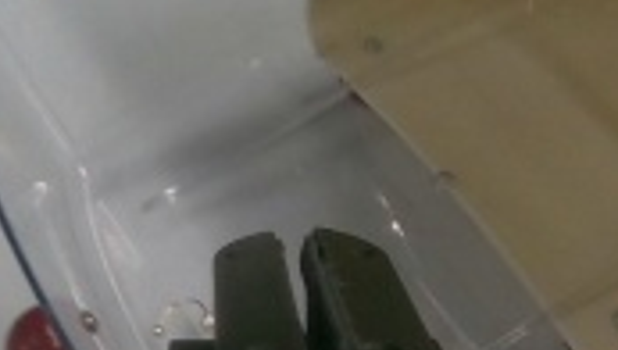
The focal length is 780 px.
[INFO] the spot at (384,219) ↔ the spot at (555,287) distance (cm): 4
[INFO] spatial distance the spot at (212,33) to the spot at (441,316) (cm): 10
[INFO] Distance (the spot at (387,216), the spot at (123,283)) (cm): 7
